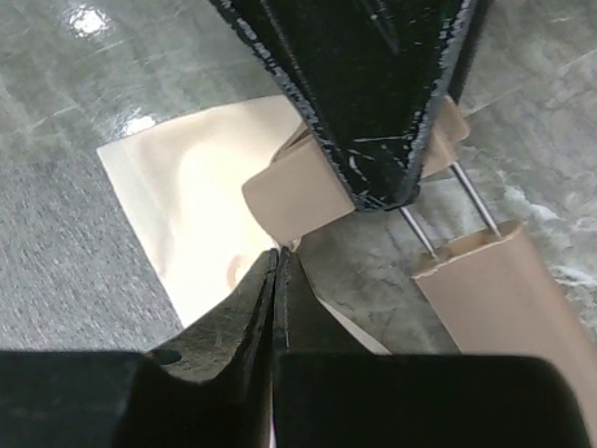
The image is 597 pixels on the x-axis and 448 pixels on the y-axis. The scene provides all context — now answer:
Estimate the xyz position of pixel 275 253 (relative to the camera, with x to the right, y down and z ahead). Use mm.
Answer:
(-6, 8, 145)

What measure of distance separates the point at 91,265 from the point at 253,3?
119 millimetres

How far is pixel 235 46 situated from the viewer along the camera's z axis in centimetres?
17.1

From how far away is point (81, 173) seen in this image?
0.585 feet

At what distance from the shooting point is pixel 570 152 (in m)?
0.165

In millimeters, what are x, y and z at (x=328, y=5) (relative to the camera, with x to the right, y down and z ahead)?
(6, -41, 94)

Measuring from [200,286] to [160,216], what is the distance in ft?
0.091

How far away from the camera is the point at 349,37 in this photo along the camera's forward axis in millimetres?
96

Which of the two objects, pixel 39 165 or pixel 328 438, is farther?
pixel 39 165

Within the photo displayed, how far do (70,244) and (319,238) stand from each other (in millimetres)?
88

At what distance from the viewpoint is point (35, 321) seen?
182 mm

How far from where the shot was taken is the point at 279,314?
0.323 feet

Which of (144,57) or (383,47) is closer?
(383,47)

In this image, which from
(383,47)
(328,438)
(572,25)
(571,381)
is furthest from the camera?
(572,25)

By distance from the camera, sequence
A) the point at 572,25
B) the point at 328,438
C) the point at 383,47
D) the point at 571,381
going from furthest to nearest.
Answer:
the point at 572,25 > the point at 571,381 > the point at 383,47 > the point at 328,438

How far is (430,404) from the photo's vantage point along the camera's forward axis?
0.107 ft

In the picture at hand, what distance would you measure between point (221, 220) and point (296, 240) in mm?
39

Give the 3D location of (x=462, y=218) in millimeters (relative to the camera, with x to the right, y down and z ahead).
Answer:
(54, -2, 169)

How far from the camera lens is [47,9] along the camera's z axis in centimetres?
17.5

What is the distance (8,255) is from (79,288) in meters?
0.030

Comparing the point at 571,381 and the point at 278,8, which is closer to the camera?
the point at 278,8

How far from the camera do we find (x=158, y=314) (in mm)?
178

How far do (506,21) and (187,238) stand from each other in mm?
128
